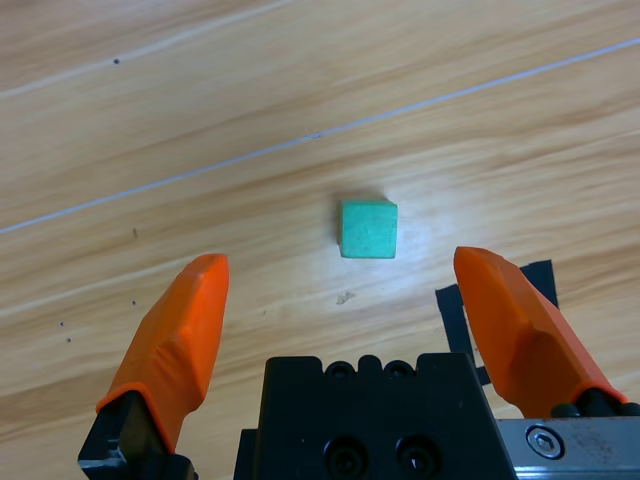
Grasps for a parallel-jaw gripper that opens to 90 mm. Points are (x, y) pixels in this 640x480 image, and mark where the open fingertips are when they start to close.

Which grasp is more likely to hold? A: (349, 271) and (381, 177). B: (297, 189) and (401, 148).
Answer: A

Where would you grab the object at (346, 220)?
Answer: [[325, 223], [402, 224]]

